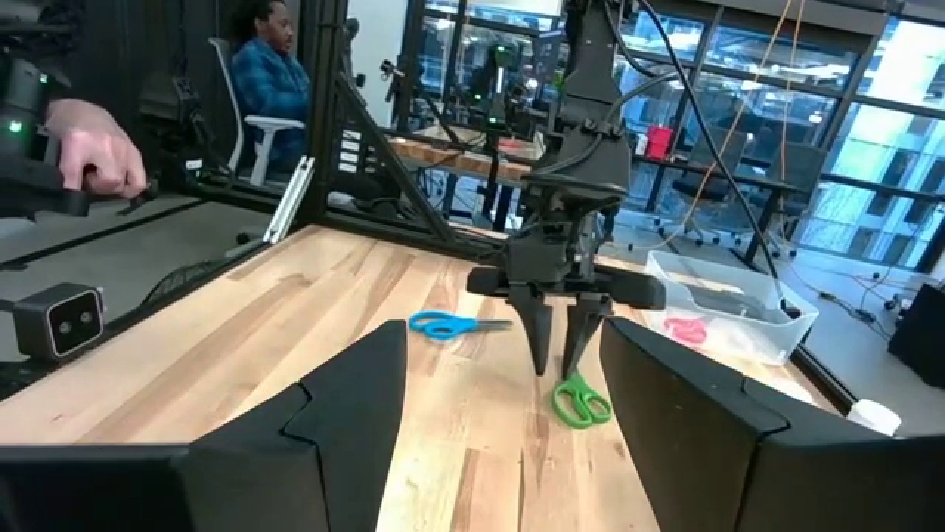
[request] Name the side of the blue scissors at (x=437, y=324) where the green scissors at (x=588, y=404) is, left or right. Return JSON.
[reply] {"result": "right"}
[request] To set a cup at the far right of the pair in the image, next to which object should it go, the blue scissors at (x=437, y=324) or the green scissors at (x=588, y=404)? Return JSON.
[reply] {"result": "the green scissors"}
